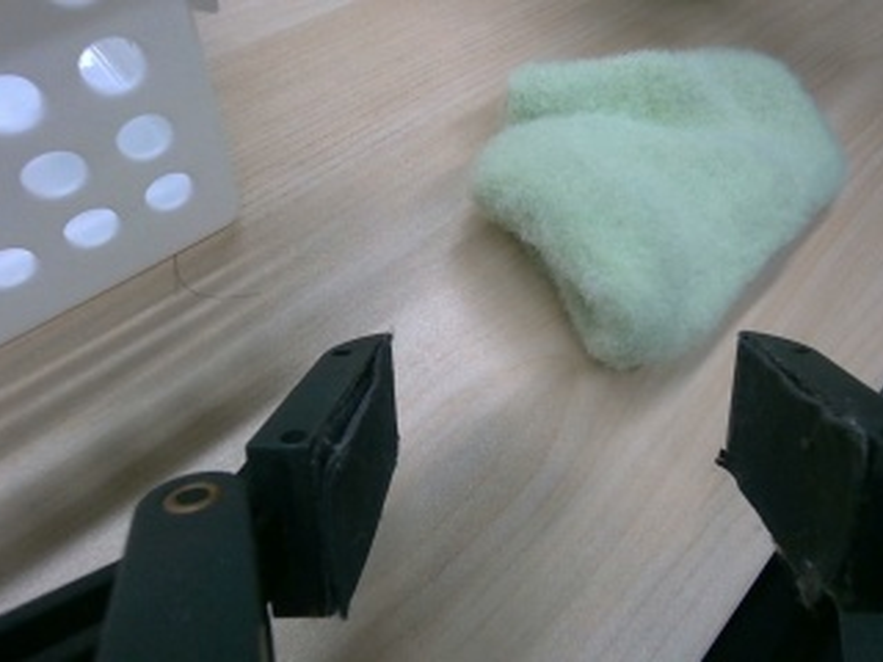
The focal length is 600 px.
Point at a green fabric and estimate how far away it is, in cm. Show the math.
Location: (658, 172)
Edges: (579, 62), (745, 286)
Size in pixels = sqrt((745 - 579)**2 + (286 - 62)**2) = 279 px
Real size ~ 7.6 cm
Distance from the camera = focal length * real size / size in pixels = 600 * 7.6 / 279 = 16.3 cm
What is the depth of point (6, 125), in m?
0.09
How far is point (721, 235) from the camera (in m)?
0.15
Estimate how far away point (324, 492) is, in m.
0.07
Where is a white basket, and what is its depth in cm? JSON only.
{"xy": [81, 158], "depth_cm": 9.7}
